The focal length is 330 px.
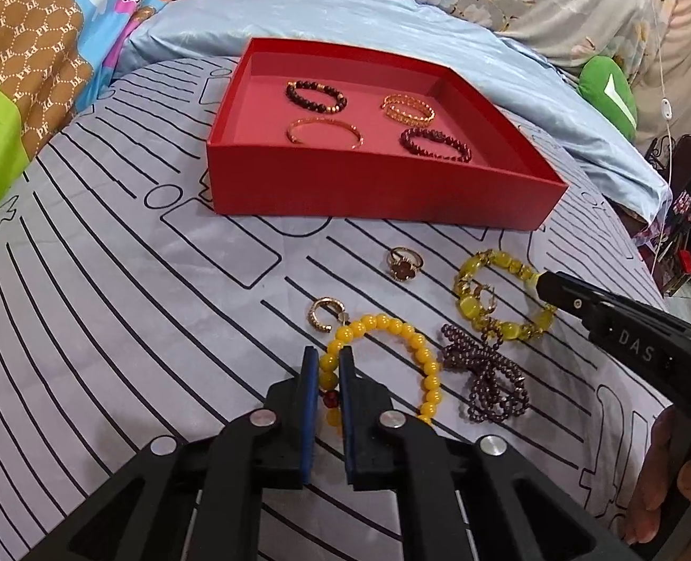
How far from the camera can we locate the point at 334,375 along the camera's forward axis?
12.9cm

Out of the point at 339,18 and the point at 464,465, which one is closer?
the point at 464,465

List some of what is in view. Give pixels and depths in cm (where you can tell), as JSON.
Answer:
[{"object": "tangled purple bead strand", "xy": [484, 376]}, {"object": "small gold hoop earring", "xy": [325, 312]}, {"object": "red tray", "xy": [381, 192], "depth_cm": 17.9}, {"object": "striped sheet", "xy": [117, 323], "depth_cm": 12.9}, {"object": "gold ring", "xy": [403, 265]}, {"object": "orange-yellow bead bracelet", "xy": [395, 346]}]

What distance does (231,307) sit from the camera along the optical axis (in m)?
0.149

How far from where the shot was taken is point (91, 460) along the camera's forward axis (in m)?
0.091

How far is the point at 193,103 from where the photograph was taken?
25.2 centimetres

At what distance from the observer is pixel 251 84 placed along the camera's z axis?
28.5cm

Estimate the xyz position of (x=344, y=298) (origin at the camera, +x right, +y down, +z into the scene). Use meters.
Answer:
(0.000, 0.009, 0.166)

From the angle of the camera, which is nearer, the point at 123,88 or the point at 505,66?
the point at 123,88

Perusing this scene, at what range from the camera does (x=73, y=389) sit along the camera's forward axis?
0.105 meters

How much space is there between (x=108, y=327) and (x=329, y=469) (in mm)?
122

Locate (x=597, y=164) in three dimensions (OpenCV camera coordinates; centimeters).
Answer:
(51.5, -22.7, 48.1)

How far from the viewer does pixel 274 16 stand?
391 mm

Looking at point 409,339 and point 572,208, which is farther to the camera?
point 572,208

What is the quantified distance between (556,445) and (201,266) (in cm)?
21.9

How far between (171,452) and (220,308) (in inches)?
3.67

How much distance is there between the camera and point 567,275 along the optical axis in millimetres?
169

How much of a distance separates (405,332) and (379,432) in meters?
0.086
